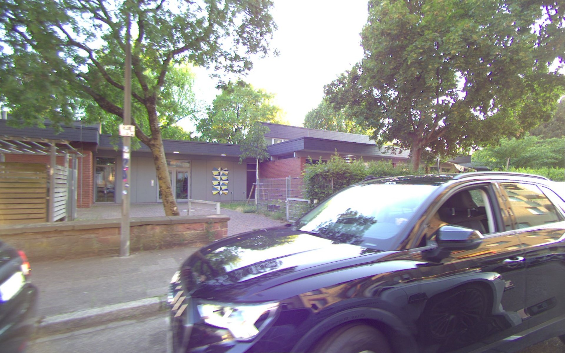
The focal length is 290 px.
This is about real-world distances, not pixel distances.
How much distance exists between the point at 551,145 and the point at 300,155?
2420 centimetres

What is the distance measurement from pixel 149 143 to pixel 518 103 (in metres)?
17.4

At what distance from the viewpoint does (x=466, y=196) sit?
2498mm

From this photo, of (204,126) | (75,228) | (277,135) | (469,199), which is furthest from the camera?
(204,126)

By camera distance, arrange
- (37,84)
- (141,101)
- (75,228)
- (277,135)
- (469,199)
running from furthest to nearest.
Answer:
1. (277,135)
2. (141,101)
3. (75,228)
4. (37,84)
5. (469,199)

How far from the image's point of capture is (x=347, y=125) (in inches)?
2575

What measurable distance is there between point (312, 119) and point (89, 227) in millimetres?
61587

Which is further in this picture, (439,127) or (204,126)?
(204,126)

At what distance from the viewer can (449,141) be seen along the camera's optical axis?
13944mm

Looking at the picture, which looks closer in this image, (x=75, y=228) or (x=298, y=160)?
(x=75, y=228)

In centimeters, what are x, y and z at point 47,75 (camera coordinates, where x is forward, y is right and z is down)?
(473, -387, -162)

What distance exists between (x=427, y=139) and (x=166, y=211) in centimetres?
1141

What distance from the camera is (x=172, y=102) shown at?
9.39 m

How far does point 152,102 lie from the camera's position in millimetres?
7589

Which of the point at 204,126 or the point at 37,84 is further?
the point at 204,126

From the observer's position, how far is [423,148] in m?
16.1

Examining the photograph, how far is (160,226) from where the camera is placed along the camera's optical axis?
6152 mm

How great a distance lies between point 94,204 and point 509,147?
1153 inches

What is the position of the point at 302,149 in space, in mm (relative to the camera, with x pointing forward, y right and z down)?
(17418, 1072, -1705)

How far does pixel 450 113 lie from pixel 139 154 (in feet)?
54.3

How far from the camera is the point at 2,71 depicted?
507 cm

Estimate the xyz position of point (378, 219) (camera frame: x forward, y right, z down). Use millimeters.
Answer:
(3537, 1151, 477)

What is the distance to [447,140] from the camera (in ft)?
45.7
